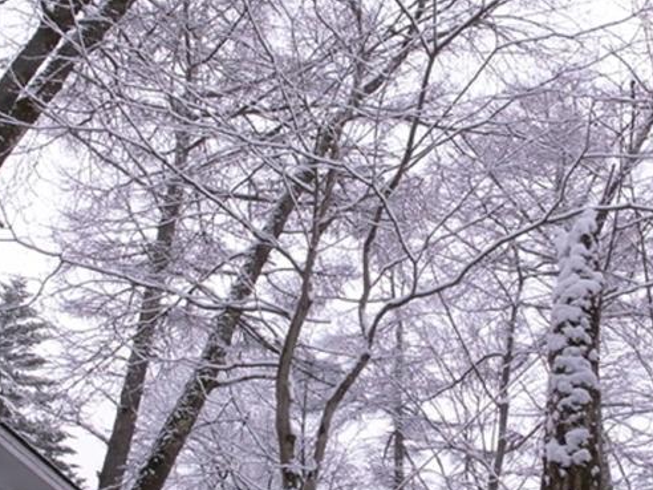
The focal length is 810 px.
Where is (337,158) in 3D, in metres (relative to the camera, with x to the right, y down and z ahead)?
(0.08, -0.52, 4.98)

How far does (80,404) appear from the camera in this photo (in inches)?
354

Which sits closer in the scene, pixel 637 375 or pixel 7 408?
pixel 637 375

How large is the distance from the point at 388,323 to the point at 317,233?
10.7ft

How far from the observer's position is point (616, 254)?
886 cm

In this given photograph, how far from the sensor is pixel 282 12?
4.95 metres

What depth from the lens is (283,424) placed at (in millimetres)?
4584

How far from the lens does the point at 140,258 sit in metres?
6.73

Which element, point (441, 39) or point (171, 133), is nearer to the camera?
point (441, 39)

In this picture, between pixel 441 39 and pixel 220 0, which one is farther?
pixel 220 0

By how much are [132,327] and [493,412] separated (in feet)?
19.9

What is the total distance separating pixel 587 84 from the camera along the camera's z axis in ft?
17.8

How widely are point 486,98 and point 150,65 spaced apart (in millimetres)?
1938

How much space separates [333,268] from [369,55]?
319 cm

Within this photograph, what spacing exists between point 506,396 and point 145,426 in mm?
6983

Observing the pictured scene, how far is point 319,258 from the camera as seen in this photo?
23.9 feet

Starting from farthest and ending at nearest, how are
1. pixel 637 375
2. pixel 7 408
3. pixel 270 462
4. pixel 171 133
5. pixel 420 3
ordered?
pixel 7 408 → pixel 637 375 → pixel 270 462 → pixel 171 133 → pixel 420 3

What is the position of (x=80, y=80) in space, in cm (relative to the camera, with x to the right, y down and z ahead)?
(-162, -108, 579)

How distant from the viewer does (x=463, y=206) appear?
5.89 meters

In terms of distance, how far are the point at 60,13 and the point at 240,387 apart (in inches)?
238

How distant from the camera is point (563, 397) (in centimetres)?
549

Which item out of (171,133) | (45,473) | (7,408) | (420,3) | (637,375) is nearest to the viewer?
(420,3)

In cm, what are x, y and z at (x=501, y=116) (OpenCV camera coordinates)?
(114, -84, 524)
